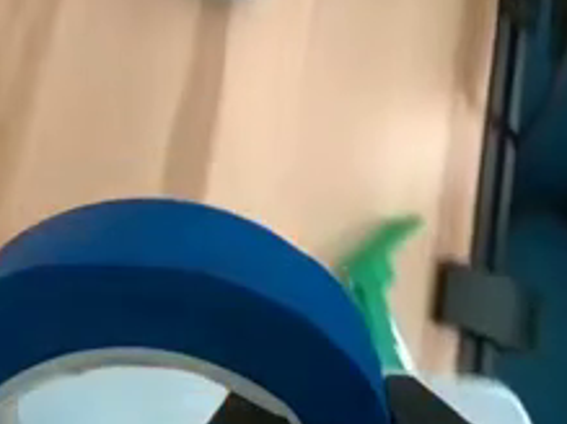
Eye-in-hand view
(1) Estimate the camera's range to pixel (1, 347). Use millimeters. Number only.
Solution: 83
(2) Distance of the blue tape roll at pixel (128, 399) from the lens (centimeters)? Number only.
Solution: 23
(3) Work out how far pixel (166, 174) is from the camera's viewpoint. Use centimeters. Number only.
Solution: 26
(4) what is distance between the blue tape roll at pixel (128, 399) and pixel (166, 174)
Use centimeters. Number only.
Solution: 7
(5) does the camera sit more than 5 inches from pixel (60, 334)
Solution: no
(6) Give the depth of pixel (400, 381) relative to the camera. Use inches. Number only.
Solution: 4
